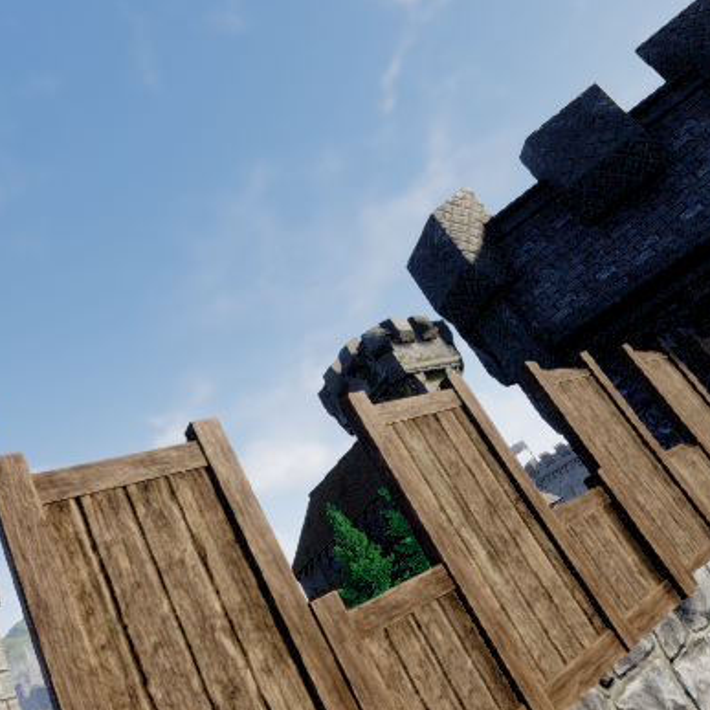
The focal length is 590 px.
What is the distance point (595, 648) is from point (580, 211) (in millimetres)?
7915

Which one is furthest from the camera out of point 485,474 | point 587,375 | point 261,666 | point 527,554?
point 587,375

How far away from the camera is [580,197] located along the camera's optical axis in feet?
31.9

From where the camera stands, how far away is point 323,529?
1747 inches

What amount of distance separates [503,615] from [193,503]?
1897 mm

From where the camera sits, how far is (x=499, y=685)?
2.95m

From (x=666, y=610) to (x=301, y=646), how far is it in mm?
2900

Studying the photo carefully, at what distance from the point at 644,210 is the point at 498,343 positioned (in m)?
3.09

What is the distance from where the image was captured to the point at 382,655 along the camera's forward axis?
9.01 ft

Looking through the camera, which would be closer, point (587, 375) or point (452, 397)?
point (452, 397)

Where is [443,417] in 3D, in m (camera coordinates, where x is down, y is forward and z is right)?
(0.47, 4.19, 0.64)

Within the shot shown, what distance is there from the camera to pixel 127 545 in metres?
2.53

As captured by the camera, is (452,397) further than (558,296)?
No

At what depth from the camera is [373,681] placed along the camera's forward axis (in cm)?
256

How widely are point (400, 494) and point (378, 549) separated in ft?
99.1

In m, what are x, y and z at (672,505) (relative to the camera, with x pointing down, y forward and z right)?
(1.32, 4.92, 2.75)

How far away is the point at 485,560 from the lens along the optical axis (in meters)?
3.48

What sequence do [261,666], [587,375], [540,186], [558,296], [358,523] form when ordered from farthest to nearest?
1. [358,523]
2. [540,186]
3. [558,296]
4. [587,375]
5. [261,666]

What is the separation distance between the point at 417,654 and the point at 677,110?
397 inches

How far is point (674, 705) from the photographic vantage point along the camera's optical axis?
3.46 meters

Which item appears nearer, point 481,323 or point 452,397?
point 452,397

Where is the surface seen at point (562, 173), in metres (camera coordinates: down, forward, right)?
(-2.86, 9.84, 3.36)

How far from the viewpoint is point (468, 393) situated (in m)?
4.44
